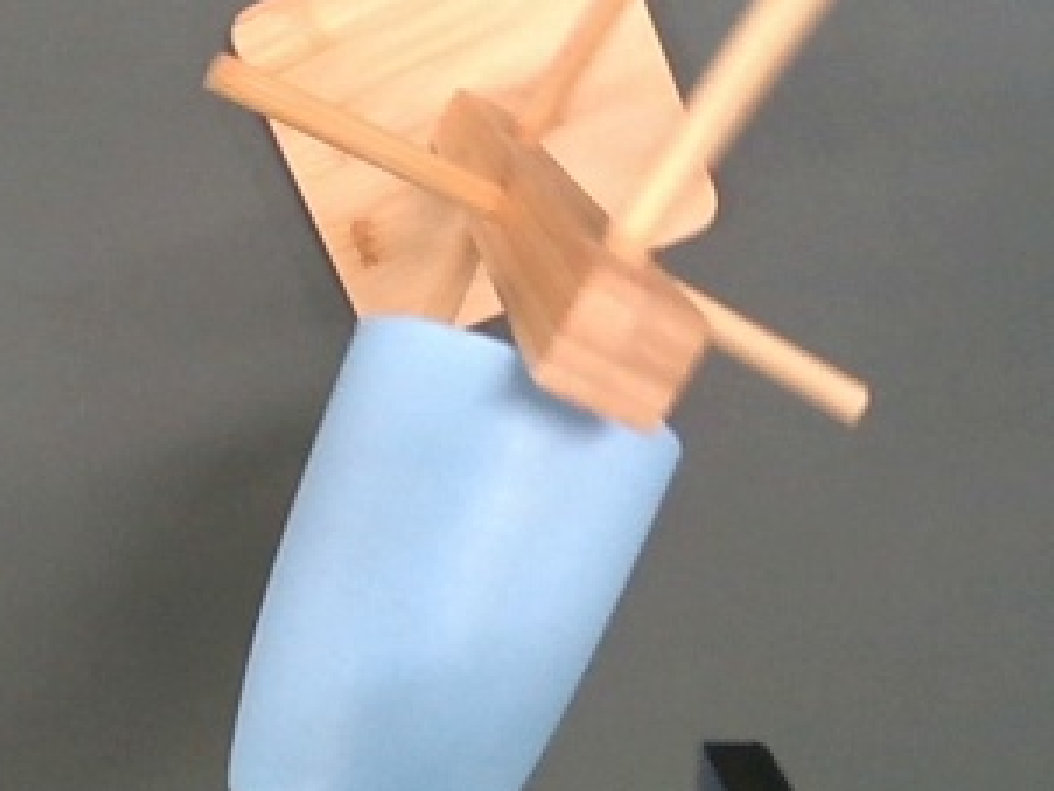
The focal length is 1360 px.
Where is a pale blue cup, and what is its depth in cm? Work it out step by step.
Pixel: (474, 516)
Edge pixels: (282, 544), (583, 669)
Span in pixels = sqrt((583 - 282)**2 + (669 - 544)**2) = 326 px
Actual span ~ 6.8 cm
Depth = focal length * actual span / span in pixels = 1360 * 6.8 / 326 = 28.4 cm
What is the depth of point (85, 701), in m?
0.639
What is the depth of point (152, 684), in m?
0.638
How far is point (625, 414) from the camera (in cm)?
24.7
